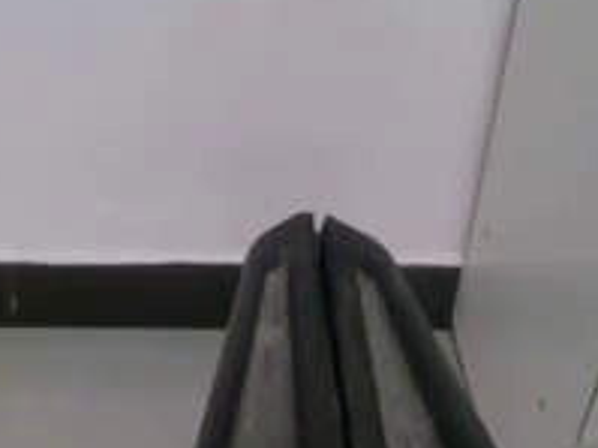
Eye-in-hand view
Depth estimate for the spot at 452,220, please. (in millimetres)
695

Please tell me the depth of the spot at 202,28 as seen from the camera. (in millimetres)
595

From the camera's point of view, is the spot at 169,260 or the spot at 563,254 farther away?
spot at 169,260

Find the distance between the spot at 461,19 and the spot at 449,34. (in millimetres)
11

